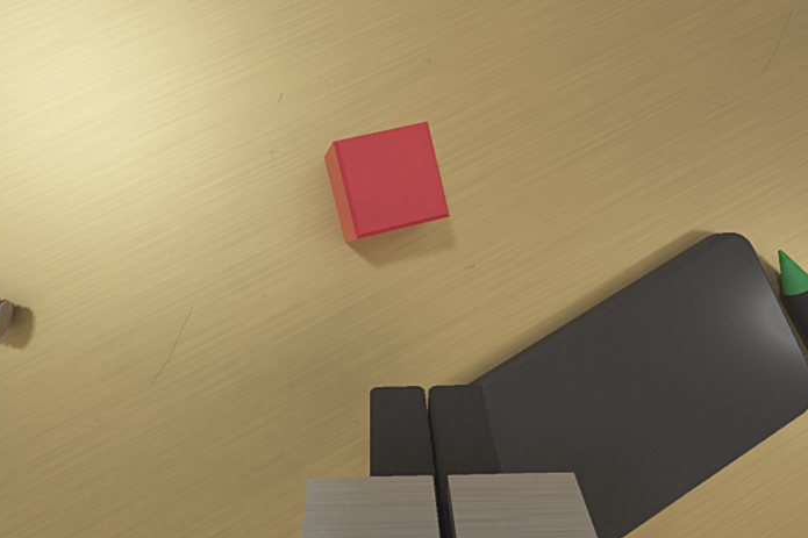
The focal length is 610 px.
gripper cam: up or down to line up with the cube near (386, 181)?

up

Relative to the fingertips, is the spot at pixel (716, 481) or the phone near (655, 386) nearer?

phone near (655, 386)

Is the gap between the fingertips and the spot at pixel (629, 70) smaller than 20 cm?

yes

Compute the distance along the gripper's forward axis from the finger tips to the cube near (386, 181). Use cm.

4.6

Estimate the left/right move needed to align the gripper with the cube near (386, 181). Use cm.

left by 0.9

